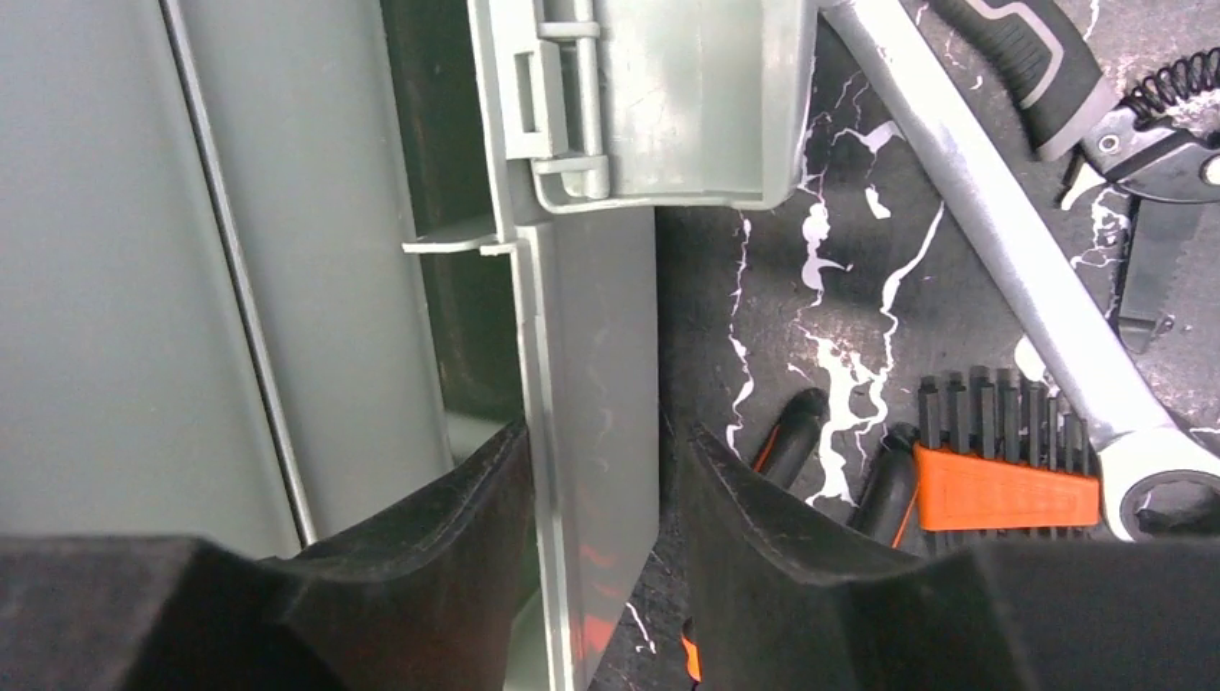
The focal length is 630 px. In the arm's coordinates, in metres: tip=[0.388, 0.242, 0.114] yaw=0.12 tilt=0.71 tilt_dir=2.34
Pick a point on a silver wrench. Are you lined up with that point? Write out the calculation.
Silver wrench: at (1150, 457)
Spot straight below the gripper: (724, 327)
Error right in the image ≈ 0.130 m
Error up in the image ≈ -0.019 m
Image right, in the arm's axes = (cos(yaw), sin(yaw)) = (cos(0.12), sin(0.12)) = (0.993, 0.120)
Image up, in the arm's axes = (-sin(yaw), cos(yaw)) = (-0.120, 0.993)
Move = error right × image right + error up × image up = 0.130 × (0.993, 0.120) + (-0.019) × (-0.120, 0.993) = (0.131, -0.003) m
Goal = tip + move = (0.388, 0.242) + (0.131, -0.003) = (0.519, 0.239) m
Length of the move = √(0.131² + (-0.003)²) = 0.131 m
Lined up (within 0.02 m)? 0.131 ≥ 0.02, so no
